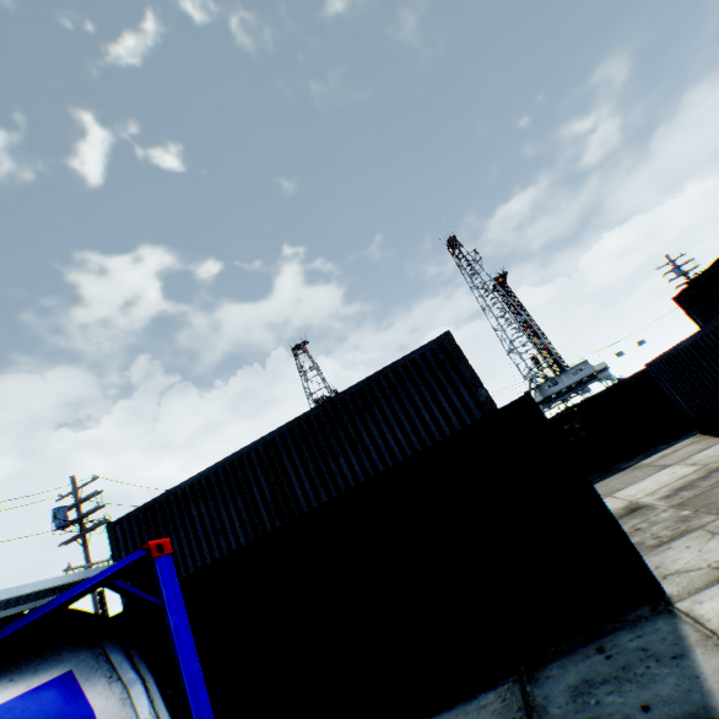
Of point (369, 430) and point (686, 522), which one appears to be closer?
point (686, 522)

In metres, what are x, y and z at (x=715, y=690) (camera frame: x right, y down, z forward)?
(2.92, 2.73, 3.14)

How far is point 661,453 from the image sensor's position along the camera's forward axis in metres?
14.1

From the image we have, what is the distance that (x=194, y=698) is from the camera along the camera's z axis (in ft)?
9.50

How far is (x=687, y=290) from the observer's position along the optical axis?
73.0 ft

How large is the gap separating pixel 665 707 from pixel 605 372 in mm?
53037

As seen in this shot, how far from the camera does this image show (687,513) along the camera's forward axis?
23.6 ft

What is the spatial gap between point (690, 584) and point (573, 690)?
2178 millimetres

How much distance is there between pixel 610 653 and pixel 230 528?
9.69 m

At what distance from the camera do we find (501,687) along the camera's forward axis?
186 inches

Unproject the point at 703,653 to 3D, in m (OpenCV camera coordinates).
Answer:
(3.23, 2.78, 3.60)

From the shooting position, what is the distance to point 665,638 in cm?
407

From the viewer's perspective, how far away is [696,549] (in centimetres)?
567

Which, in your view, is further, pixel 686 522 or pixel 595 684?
pixel 686 522

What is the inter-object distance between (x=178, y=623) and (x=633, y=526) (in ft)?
28.6

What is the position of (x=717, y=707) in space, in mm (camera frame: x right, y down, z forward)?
(2784, 2724, 2978)

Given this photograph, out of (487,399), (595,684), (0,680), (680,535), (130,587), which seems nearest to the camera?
(0,680)

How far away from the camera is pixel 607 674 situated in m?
3.98

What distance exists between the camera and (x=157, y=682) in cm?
283

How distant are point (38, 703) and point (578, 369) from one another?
53.6m

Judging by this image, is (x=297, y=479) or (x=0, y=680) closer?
(x=0, y=680)

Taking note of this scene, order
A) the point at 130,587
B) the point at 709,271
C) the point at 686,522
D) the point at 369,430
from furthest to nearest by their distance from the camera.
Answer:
the point at 709,271, the point at 369,430, the point at 686,522, the point at 130,587

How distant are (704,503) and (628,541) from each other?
3522 mm
